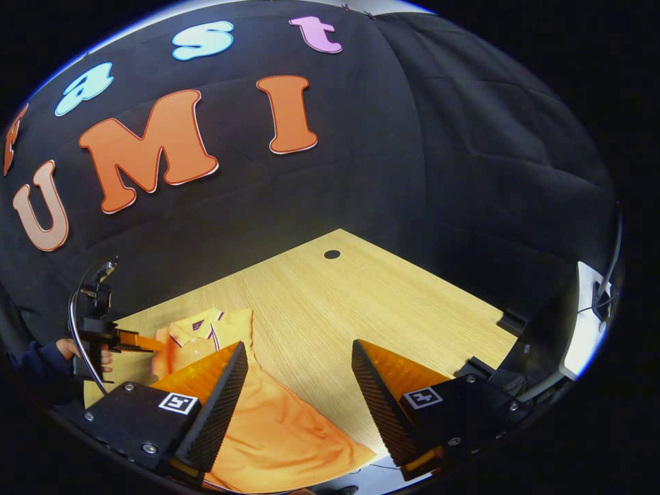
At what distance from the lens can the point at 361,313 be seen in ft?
1.522

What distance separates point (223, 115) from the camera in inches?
16.66

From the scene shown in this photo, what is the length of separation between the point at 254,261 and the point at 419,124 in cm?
86.6

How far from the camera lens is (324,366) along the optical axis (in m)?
0.349

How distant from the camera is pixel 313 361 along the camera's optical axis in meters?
0.360

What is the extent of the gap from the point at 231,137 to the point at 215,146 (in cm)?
5.1

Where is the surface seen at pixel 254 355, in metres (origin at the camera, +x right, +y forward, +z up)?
(-0.144, 0.378, -0.249)

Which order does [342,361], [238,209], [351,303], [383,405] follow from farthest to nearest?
[238,209] → [351,303] → [342,361] → [383,405]

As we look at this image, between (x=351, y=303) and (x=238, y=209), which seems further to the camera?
(x=238, y=209)

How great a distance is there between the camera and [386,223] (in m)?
0.878

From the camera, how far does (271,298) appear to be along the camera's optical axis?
557 mm

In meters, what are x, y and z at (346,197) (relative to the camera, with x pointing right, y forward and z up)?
(0.063, 0.791, 0.206)

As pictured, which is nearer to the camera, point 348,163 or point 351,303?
point 351,303

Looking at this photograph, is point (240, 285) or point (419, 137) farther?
point (419, 137)

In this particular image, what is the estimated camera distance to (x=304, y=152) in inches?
24.10

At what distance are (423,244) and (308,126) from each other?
2.306ft

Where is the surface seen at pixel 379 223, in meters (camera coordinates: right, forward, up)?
(0.205, 0.880, 0.109)

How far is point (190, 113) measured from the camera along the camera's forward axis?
1.214 feet

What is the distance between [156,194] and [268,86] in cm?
45.6

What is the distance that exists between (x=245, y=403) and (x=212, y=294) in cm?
42.7

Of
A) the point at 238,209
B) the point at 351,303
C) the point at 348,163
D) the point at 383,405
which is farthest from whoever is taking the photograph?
the point at 348,163

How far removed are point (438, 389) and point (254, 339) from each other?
44.3 cm

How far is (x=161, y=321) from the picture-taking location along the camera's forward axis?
1.595 feet
